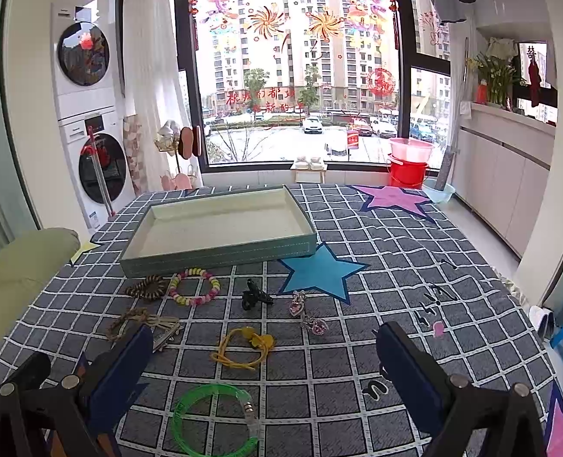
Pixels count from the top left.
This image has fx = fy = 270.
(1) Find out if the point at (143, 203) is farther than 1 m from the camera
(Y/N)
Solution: N
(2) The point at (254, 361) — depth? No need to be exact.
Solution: 0.2 m
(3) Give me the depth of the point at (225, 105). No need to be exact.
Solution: 2.0 m
